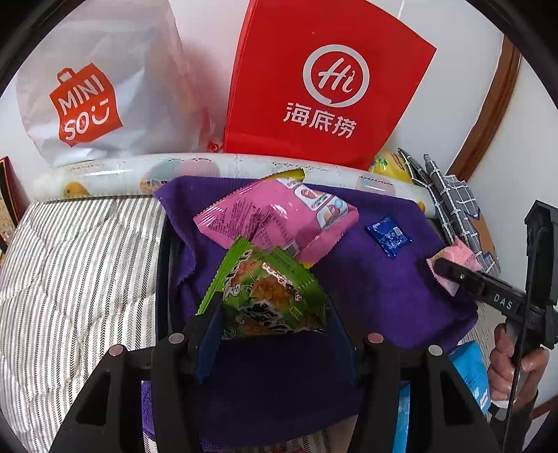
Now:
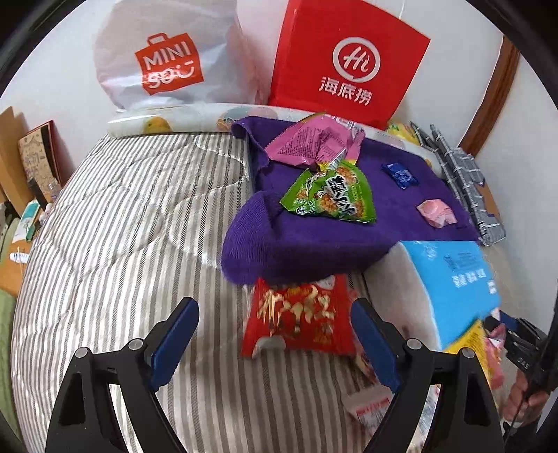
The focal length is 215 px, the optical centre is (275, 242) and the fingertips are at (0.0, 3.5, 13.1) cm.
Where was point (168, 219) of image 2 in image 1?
[84, 350]
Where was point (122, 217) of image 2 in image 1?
[44, 335]
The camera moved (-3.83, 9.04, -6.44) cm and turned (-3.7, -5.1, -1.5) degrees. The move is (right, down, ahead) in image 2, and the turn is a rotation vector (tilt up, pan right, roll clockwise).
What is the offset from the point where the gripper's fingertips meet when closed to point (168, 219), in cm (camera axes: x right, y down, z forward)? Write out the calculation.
In image 1: (84, 350)
Lens distortion: too large to triangulate
Estimated depth: about 17.8 cm
Right of the camera: about -9.7 cm
Down from the camera: about -2.1 cm
Offset = (right, down, depth) - fingertips = (-9.7, -2.1, 17.8) - (0.0, 3.5, 13.1) = (-9.7, -5.6, 4.7) cm
If I closed now, would that point be between the fingertips? no
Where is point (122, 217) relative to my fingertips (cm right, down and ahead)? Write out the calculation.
In image 1: (44, 335)
Lens distortion: too large to triangulate
Estimated depth: about 16.6 cm
Right of the camera: about -14.6 cm
Down from the camera: about -2.4 cm
Offset = (right, down, depth) - fingertips = (-14.6, -2.4, 16.6) - (0.0, 3.5, 13.1) = (-14.6, -5.9, 3.5) cm
If I closed now, would that point be between the fingertips? no
